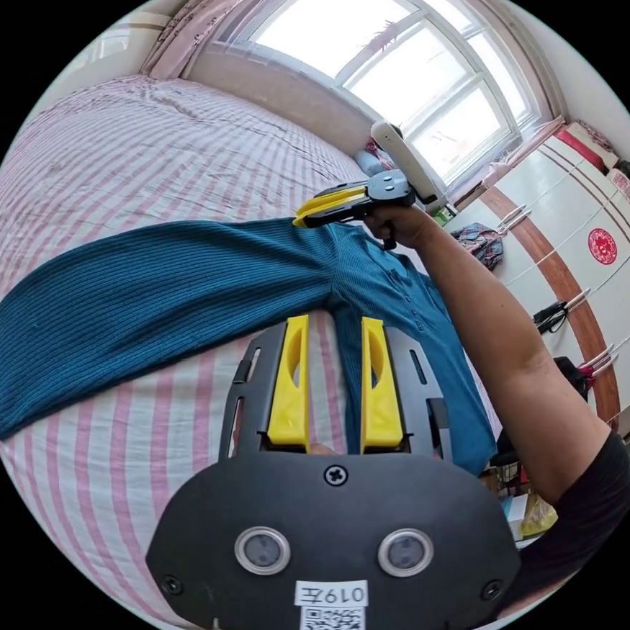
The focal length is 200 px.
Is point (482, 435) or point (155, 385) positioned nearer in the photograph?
point (155, 385)

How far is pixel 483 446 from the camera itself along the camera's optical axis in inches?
16.69

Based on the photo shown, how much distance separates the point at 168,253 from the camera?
0.784ft

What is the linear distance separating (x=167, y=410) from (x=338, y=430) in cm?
22.6

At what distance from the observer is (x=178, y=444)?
0.16 m

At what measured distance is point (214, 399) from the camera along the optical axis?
0.672 feet

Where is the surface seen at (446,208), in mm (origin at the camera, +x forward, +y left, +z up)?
(2315, -1870, 1560)

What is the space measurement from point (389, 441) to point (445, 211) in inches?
129.70

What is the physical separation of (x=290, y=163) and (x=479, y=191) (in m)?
2.99

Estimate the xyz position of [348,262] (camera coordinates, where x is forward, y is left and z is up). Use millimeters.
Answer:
(488, -81, 131)

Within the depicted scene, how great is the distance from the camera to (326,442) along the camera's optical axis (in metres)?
0.25

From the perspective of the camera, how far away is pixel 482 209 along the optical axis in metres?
1.87

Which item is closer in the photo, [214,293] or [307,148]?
[214,293]

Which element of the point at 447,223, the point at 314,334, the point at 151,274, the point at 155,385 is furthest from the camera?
the point at 447,223

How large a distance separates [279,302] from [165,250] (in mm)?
190

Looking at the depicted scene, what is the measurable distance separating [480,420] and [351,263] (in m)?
0.69

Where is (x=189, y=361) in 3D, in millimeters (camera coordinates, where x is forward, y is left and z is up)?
(210, 148, -53)

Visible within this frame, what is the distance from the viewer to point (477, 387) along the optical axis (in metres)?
0.64

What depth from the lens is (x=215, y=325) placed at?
0.24m

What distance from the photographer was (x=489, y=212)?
1762mm

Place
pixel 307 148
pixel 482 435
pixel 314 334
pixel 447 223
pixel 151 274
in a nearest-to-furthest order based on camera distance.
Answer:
pixel 151 274, pixel 314 334, pixel 482 435, pixel 307 148, pixel 447 223

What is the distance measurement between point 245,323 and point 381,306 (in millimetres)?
326
